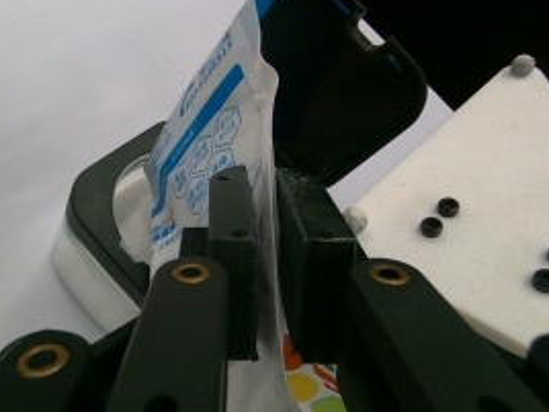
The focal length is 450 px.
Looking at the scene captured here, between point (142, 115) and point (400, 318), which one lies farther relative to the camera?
point (142, 115)

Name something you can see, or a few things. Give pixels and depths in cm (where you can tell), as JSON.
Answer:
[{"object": "bag", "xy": [214, 138]}, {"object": "open black-lidded box", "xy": [99, 208], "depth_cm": 16.4}]

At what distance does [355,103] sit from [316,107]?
16 millimetres

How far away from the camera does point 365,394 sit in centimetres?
7.4

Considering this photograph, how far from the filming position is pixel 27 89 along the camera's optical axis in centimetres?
25.3

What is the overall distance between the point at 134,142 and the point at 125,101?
4.66 inches

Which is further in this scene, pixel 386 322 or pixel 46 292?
pixel 46 292

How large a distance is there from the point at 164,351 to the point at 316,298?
3.5cm

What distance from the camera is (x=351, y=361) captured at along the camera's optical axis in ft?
0.259

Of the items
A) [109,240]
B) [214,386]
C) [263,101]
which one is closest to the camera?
[214,386]

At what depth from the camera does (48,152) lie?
0.244 m

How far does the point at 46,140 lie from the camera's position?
9.71 inches

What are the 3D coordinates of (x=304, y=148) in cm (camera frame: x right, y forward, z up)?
(1.2, 19.8, 2.5)

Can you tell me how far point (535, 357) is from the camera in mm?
64

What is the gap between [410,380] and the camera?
57 mm

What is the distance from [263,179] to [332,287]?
0.110 ft

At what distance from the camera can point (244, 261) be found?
0.081 metres

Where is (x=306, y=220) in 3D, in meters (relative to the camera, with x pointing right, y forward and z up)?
(0.006, 0.087, -0.003)
